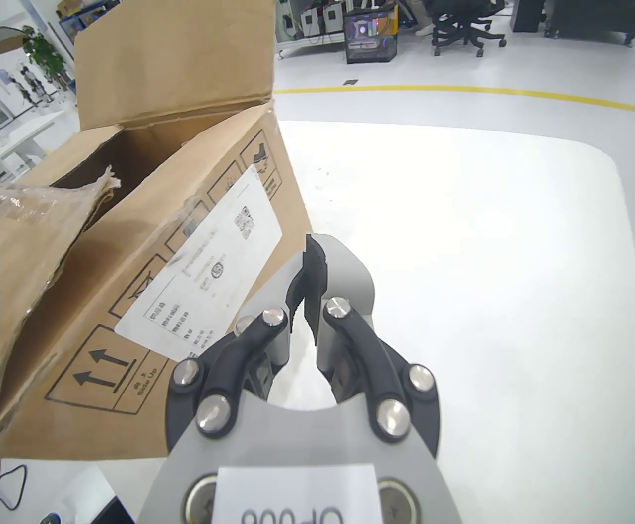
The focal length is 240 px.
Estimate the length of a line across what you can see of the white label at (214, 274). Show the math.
Physical span ≈ 12.7 cm
Edge pixels: (151, 349), (271, 208)
Apparent span = √((271 - 151)² + (349 - 208)²) = 185 px
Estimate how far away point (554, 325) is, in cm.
18.0
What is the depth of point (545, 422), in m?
0.146
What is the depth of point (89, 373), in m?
0.096
